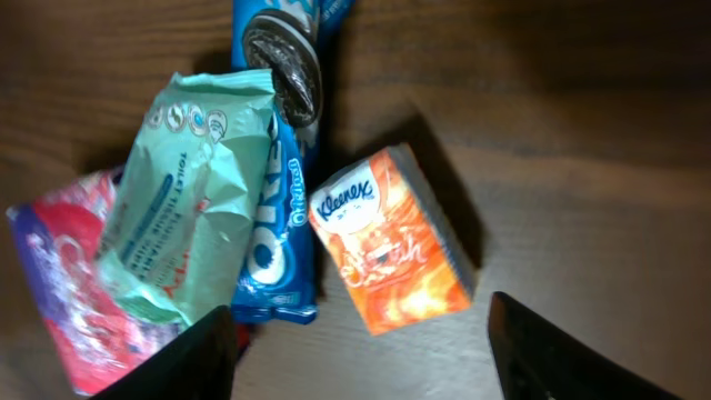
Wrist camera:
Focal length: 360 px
Measured against the claw, the mint-green sachet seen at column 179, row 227 lies left.
In the gripper's forward direction, the gap from the tips to the mint-green sachet measures 6 cm.
From the end effector fingertips to the packet seen at column 376, row 217 it is 6 cm.
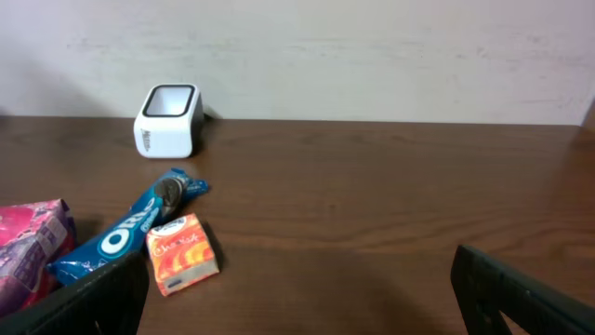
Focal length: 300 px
Measured against the claw, the packet seen at column 174, row 189 lies left.
In the gripper's forward direction, the gap from the tips to the packet seen at column 174, row 189 measures 24 cm.
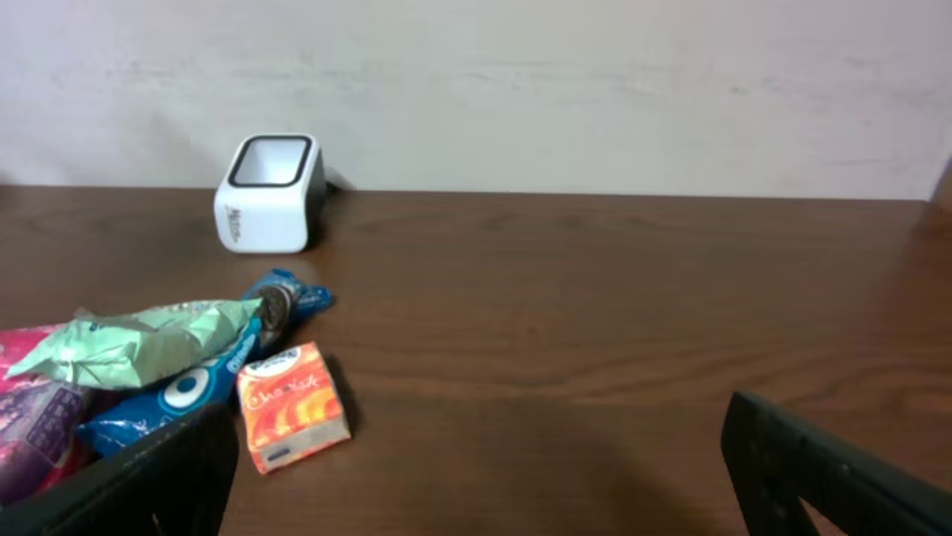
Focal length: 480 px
Measured against the claw, the mint-green sachet lies left.
In the gripper's forward direction, the gap from the tips to the packet seen at column 295, row 423 measures 13 cm.
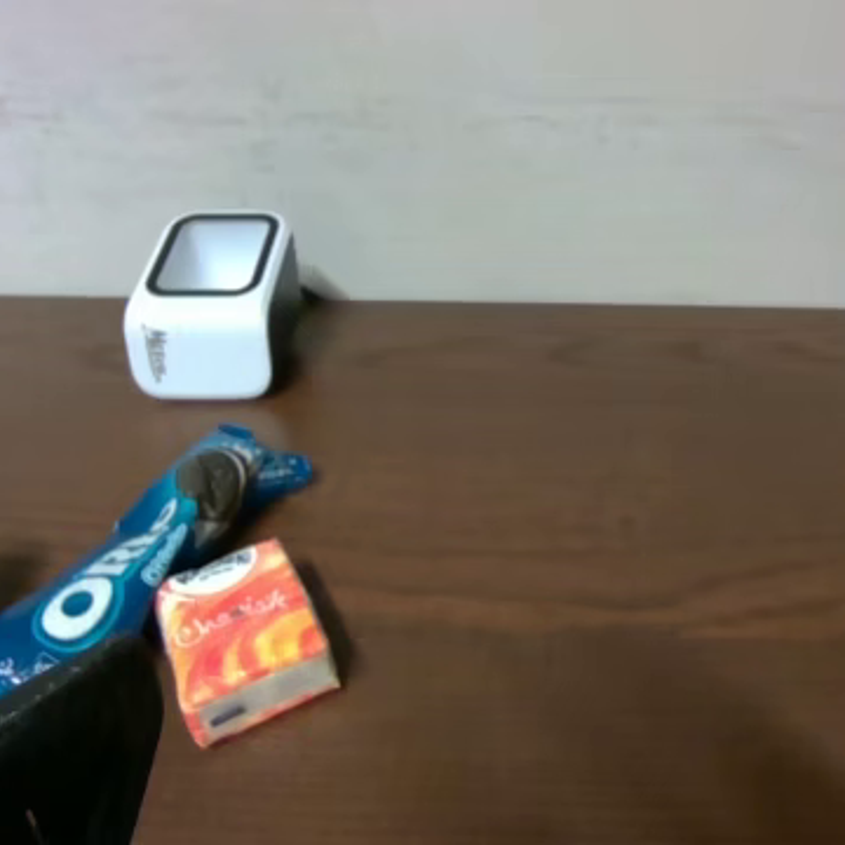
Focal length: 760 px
Measured against the claw, the packet seen at column 233, row 472 lies left.
In the gripper's forward direction, the gap from the tips to the packet seen at column 233, row 472 measures 24 cm.
